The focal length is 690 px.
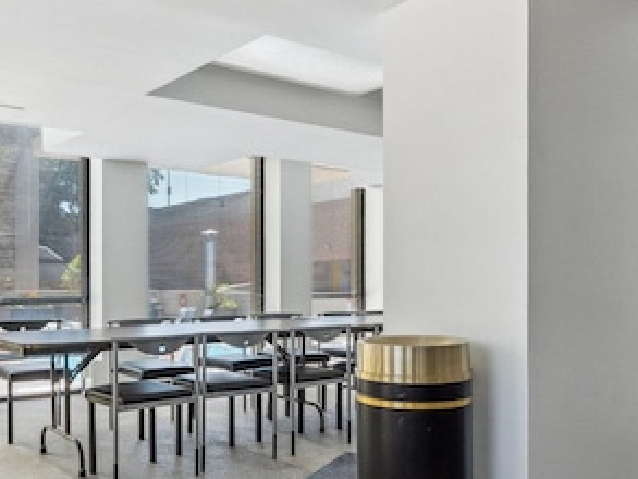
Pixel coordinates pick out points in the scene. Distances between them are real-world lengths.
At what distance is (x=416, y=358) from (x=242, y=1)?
1758 mm

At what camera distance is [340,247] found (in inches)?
391

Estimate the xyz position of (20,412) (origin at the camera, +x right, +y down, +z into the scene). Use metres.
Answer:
(-2.67, 1.55, 5.84)

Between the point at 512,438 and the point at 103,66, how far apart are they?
119 inches

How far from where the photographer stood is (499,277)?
2823 millimetres

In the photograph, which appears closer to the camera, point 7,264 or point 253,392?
point 253,392

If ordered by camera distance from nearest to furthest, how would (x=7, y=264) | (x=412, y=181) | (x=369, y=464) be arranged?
(x=369, y=464), (x=412, y=181), (x=7, y=264)

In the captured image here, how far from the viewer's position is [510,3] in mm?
2861

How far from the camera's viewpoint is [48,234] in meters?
6.91

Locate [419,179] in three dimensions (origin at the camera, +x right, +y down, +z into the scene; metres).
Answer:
(0.42, -0.25, 3.12)

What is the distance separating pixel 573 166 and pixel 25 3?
251 centimetres

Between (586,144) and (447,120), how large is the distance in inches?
22.5

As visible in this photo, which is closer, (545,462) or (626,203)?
(545,462)

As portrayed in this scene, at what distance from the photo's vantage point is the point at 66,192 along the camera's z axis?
7.07m

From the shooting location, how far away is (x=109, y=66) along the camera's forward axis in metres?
4.07

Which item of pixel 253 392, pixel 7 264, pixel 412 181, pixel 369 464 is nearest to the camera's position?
pixel 369 464

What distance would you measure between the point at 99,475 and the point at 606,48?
353 centimetres

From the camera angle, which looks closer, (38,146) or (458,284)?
(458,284)

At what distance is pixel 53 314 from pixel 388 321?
4809mm

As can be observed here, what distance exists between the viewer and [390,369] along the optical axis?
2.63 meters

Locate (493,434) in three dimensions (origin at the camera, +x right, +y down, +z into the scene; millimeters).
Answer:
(673, 774, 2812)

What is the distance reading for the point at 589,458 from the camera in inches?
117

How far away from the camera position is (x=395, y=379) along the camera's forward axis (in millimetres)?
2608
